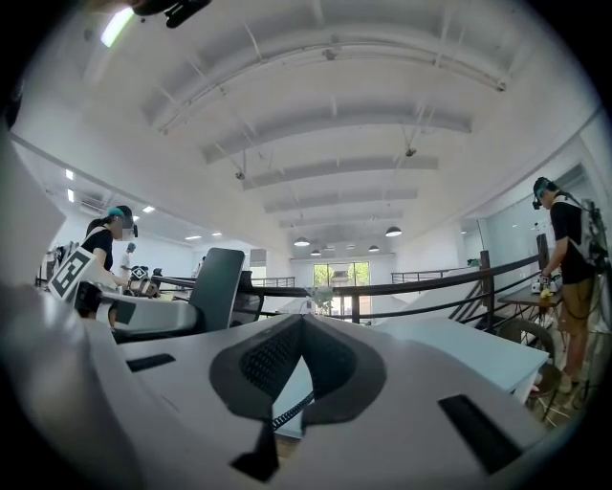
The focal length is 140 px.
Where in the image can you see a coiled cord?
[286, 413]

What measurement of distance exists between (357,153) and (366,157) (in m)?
0.303

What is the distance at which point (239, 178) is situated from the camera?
2519mm

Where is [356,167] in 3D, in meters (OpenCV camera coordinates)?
(1.312, -1.972, 3.383)

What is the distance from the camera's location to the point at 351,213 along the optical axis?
5.428 m

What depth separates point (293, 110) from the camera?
1.958 m

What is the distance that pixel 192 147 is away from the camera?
233.2 centimetres

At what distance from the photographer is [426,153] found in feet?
8.317

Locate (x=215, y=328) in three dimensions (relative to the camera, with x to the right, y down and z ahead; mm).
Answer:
(-232, 221, 304)

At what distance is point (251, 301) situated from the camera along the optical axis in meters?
1.019

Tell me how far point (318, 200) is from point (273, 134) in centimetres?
277.6

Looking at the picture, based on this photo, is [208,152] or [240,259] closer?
[240,259]

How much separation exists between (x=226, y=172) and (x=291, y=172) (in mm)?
1743

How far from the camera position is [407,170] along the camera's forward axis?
10.440 feet

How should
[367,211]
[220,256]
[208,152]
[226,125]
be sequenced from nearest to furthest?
[220,256] < [226,125] < [208,152] < [367,211]

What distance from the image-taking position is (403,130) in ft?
6.819

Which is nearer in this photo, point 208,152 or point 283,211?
point 208,152

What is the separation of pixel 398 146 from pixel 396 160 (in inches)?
20.03
